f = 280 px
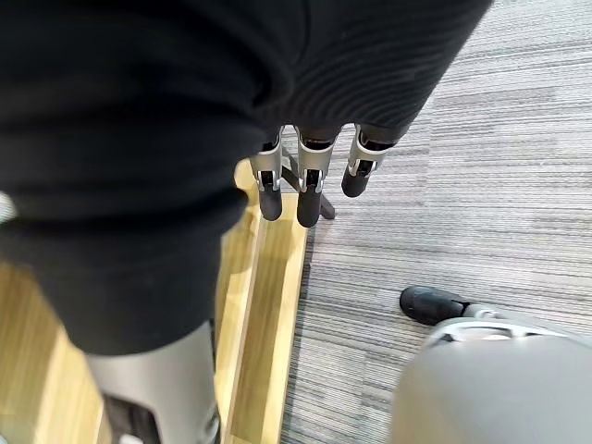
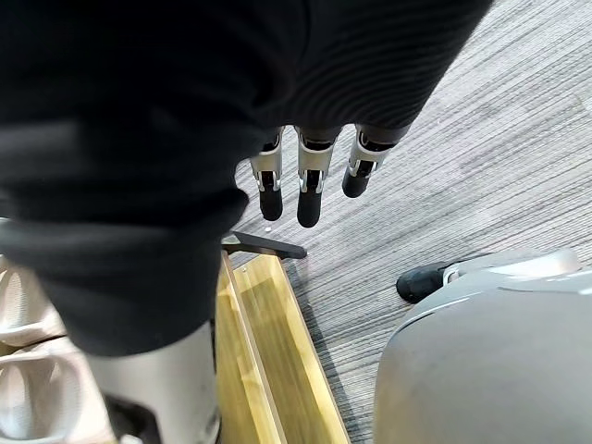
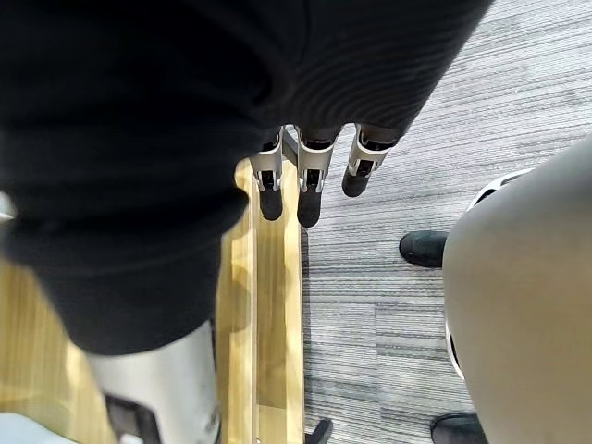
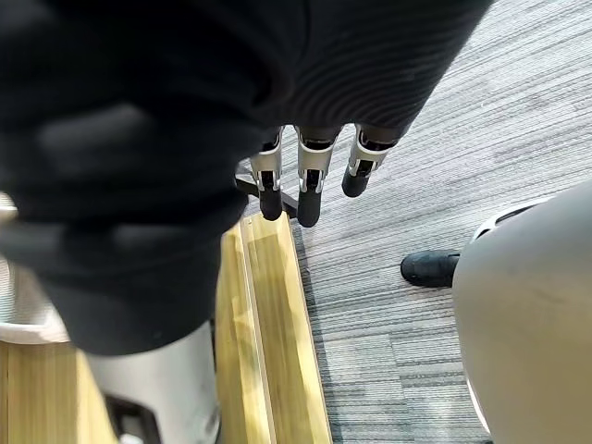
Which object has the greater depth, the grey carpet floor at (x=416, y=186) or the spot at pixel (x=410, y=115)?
The grey carpet floor at (x=416, y=186).

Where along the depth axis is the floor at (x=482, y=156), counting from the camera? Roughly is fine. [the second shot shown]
Roughly 492 mm.

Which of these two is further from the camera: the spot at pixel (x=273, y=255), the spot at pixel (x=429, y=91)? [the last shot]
The spot at pixel (x=273, y=255).

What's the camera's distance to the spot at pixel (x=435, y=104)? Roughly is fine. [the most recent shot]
Roughly 537 mm.

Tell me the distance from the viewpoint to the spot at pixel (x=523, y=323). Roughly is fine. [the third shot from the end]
Roughly 91 mm.

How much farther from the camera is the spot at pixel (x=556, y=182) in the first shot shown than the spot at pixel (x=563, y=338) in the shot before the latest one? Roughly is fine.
372 mm.

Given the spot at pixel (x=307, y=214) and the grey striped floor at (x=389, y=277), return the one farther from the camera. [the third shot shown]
The grey striped floor at (x=389, y=277).

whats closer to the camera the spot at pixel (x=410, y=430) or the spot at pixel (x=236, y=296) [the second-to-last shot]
The spot at pixel (x=236, y=296).

